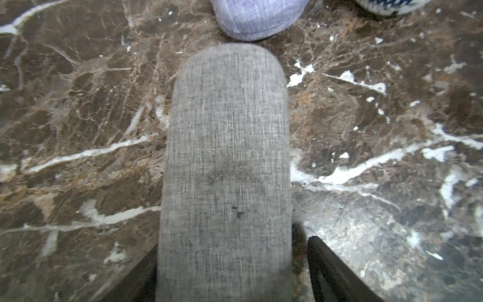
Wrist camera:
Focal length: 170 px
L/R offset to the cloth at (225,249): left: 6 millimetres
